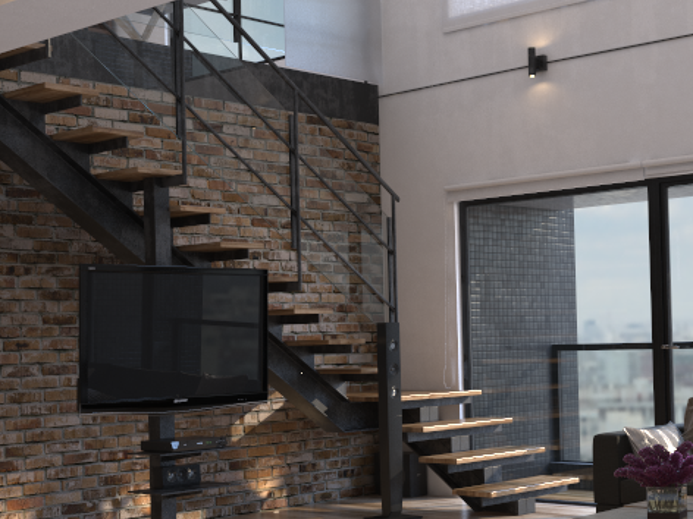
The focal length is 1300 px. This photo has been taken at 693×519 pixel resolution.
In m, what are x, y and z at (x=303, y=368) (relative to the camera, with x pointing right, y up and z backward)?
(-0.27, -0.69, -8.22)

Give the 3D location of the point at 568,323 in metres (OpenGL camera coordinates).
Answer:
(1.44, -0.41, -8.33)

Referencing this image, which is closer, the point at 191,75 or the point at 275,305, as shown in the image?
the point at 191,75

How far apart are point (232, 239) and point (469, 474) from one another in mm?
2138

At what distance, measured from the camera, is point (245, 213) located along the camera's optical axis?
28.2ft

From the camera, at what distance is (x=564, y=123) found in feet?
27.3

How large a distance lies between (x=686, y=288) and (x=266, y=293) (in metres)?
2.52

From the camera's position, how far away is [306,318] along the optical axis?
7.86 m

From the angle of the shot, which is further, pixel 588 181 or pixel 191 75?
pixel 588 181

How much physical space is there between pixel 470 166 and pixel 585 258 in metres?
1.12

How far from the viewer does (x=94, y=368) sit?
6.62 meters

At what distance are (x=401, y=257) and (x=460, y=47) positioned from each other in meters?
1.53

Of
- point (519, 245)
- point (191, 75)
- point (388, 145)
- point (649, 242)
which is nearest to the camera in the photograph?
point (191, 75)

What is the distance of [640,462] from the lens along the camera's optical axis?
511 centimetres

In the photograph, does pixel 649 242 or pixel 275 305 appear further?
pixel 275 305

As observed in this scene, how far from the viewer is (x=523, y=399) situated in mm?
8573

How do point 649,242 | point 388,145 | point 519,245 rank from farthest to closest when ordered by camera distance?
1. point 388,145
2. point 519,245
3. point 649,242

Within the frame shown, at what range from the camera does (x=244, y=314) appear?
7288 mm

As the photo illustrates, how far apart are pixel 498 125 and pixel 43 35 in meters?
4.41

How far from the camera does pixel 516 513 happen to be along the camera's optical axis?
25.7 ft

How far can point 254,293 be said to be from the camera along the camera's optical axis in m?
7.34

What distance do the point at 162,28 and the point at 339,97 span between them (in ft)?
7.92

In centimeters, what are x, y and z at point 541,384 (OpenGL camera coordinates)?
(128, -83, -847)
